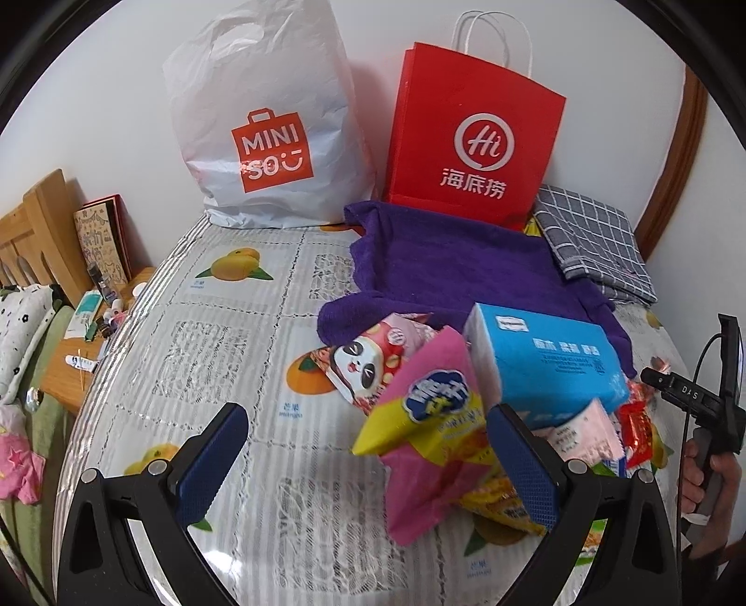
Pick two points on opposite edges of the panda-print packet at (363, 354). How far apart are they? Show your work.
Physical size ≈ 6.7 cm
Edges: (336, 387), (398, 314)
Size in the image = √((398 − 336)² + (387 − 314)²) = 96 px
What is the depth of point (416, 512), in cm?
13.8
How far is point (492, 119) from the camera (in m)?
0.271
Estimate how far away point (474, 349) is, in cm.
21.1
